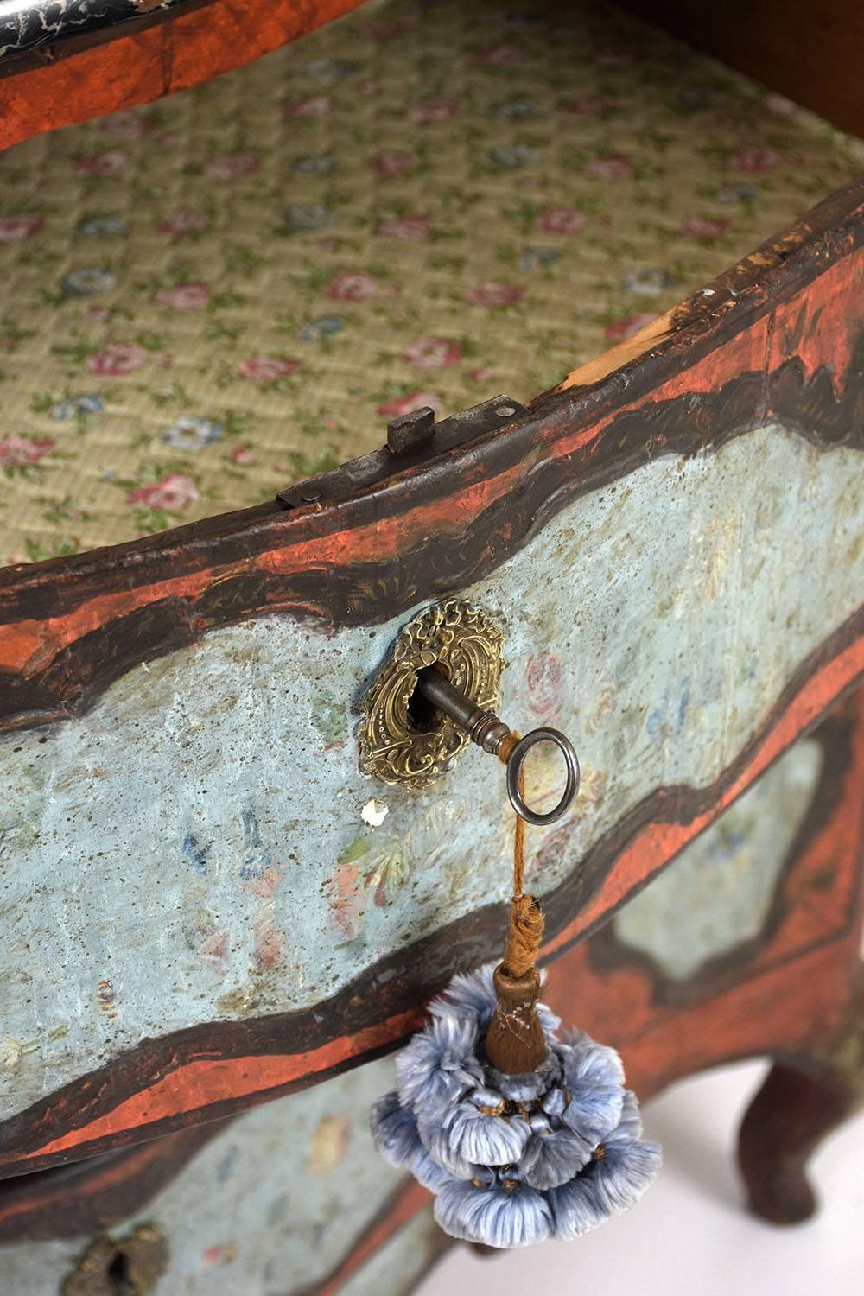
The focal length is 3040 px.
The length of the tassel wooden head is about 58 mm.
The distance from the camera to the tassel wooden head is 980 mm.
